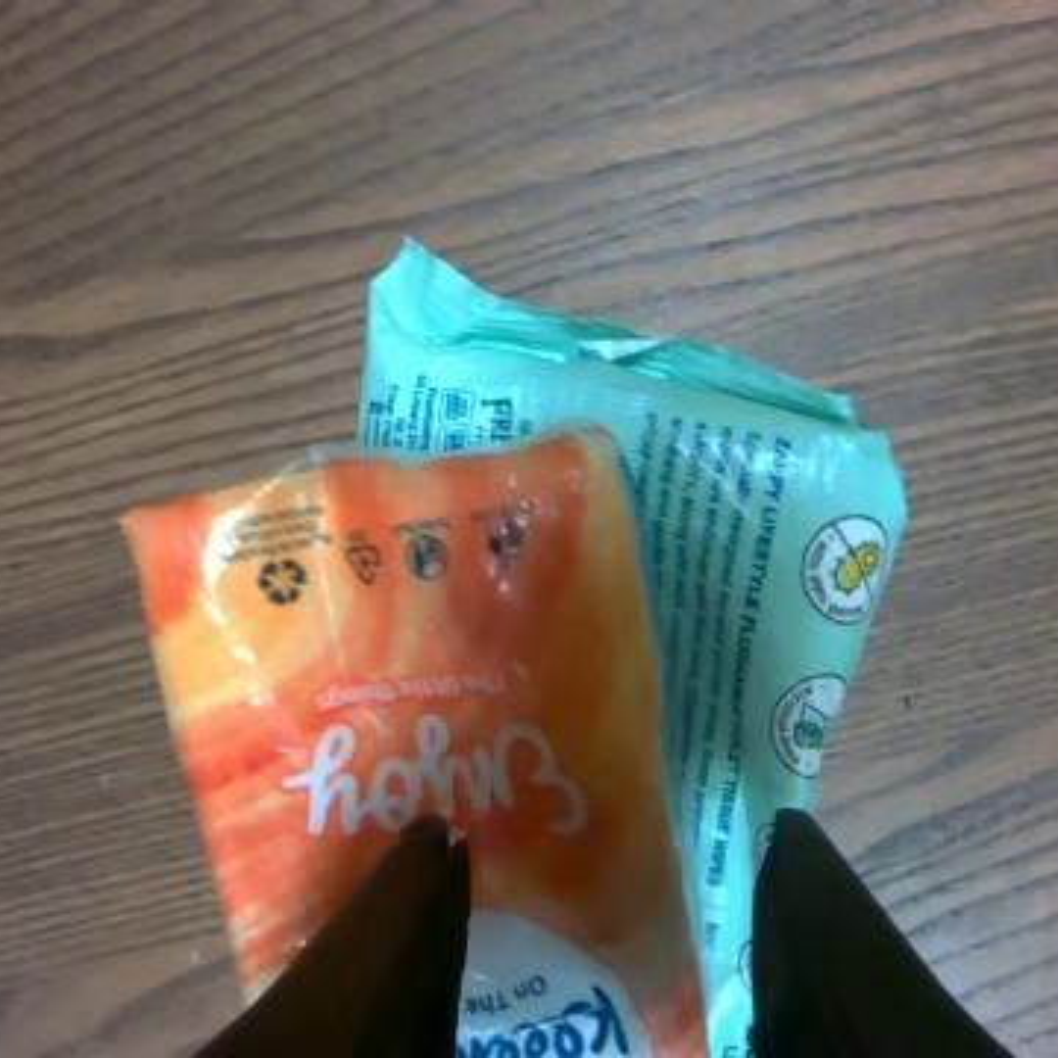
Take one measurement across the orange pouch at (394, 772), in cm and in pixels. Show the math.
Actual size ≈ 5.0 cm
Endpoints: (194, 799), (657, 737)
Size in the image = √((657 - 194)² + (799 - 737)²) = 467 px
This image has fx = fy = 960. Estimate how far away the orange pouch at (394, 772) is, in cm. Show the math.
Depth = focal length × actual size / size in the image = 960 × 5.0 / 467 = 10.3 cm
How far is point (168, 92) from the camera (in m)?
0.23
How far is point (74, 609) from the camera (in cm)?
23.6
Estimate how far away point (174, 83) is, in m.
0.23
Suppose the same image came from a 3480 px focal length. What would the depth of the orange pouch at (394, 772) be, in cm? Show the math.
Depth = focal length × actual size / size in the image = 3480 × 5.0 / 467 = 37.3 cm
